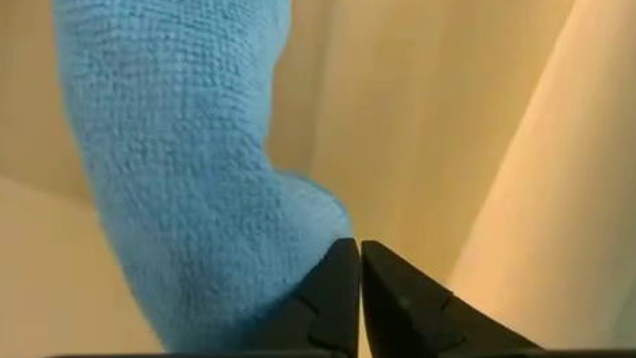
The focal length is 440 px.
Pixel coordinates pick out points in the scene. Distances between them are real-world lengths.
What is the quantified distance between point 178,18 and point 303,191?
0.156ft

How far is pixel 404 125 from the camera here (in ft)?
0.510

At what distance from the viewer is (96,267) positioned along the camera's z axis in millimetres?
146

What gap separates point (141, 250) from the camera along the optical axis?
9.4 cm

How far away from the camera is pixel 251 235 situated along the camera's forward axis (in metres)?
0.095

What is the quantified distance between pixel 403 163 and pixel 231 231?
3.23 inches

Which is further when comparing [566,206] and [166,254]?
[566,206]

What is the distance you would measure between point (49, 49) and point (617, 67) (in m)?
0.197

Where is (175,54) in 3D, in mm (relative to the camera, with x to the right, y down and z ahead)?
(-30, -26, 94)

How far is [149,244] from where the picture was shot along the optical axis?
93mm

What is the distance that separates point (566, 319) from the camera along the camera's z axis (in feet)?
0.574

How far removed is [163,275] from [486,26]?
13.5 cm

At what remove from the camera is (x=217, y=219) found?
9.4cm

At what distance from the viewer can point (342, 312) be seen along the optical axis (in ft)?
0.225

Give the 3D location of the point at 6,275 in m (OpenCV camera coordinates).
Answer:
(-0.099, 0.031, 0.141)

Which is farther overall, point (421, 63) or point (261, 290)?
point (421, 63)

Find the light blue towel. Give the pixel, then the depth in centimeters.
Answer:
(262,252), 9.4 centimeters
